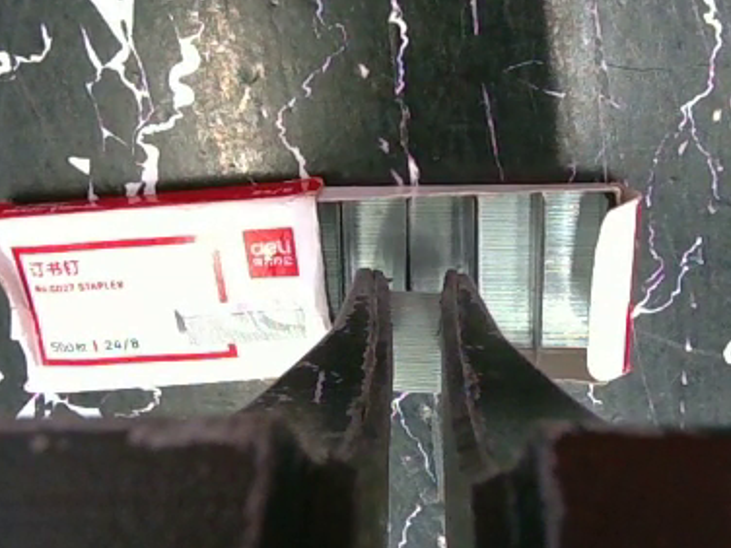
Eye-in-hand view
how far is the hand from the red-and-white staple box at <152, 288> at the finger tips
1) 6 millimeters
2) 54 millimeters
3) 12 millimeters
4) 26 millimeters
2)

